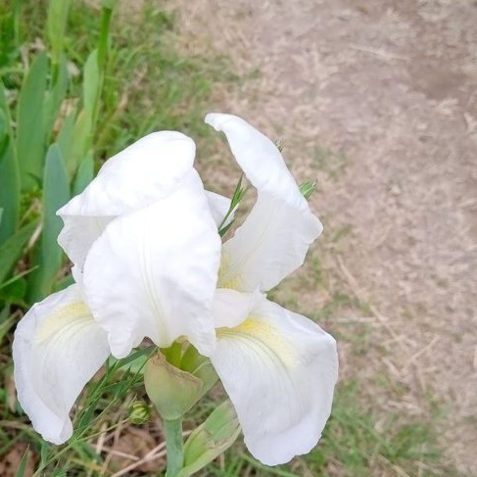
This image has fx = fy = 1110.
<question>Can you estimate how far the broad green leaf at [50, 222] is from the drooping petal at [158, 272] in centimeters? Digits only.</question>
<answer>26.7</answer>
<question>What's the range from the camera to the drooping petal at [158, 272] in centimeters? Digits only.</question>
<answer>35.0</answer>
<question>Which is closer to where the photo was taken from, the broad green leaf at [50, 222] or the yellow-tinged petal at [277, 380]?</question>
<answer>yellow-tinged petal</answer>
